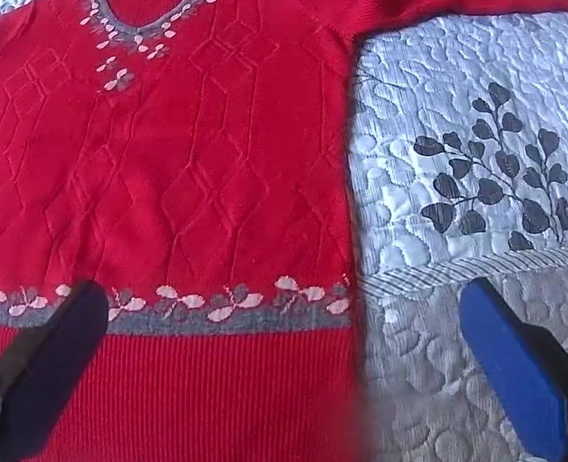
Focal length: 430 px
camera range to the spot at pixel column 391, row 217:
11.8 inches
the spot at pixel column 68, row 51 depth (from camera):
16.1 inches
the spot at pixel column 133, row 1 depth value:
17.5 inches
the spot at pixel column 131, row 242 distance from viewpoint:
11.6 inches
the spot at pixel column 237, row 325 depth estimate:
10.5 inches
